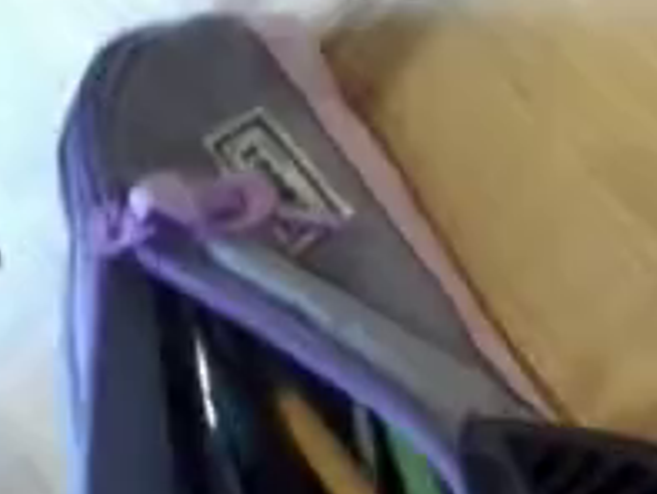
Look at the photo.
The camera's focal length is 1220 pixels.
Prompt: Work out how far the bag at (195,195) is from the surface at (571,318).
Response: 11.8 centimetres.

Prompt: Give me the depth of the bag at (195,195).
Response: 27.9 centimetres.

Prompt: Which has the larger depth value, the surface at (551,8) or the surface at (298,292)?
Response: The surface at (551,8).

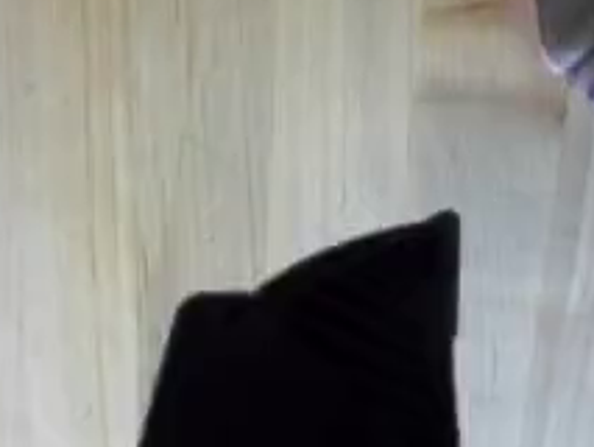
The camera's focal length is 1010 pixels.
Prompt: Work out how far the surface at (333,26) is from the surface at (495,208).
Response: 7.4 centimetres.

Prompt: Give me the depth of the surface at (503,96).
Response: 29.3 centimetres.

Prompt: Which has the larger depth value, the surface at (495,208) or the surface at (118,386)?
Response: The surface at (118,386).

